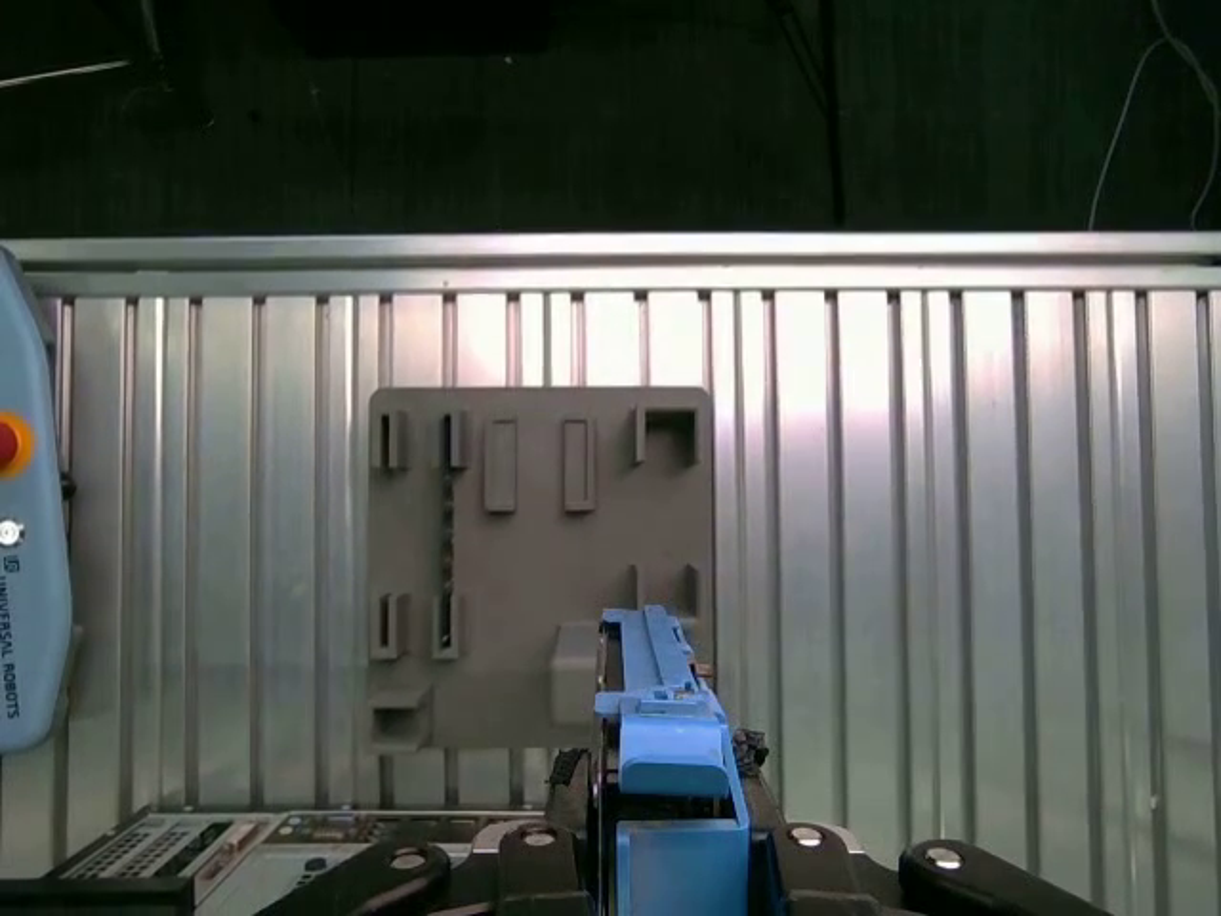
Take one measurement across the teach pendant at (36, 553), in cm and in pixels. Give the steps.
True size ≈ 25.2 cm
Endpoints: (36, 304), (36, 745)
Apparent size = 745 − 304 = 441 px
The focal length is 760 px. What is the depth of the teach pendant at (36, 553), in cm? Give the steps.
Depth = focal length × true size ÷ apparent size = 760 × 25.2 ÷ 441 = 43.4 cm
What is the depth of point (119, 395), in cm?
46.1
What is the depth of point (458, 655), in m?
0.433
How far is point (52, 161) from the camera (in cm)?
127.6
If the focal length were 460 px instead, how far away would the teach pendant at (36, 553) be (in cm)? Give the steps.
Depth = focal length × true size ÷ apparent size = 460 × 25.2 ÷ 441 = 26.3 cm
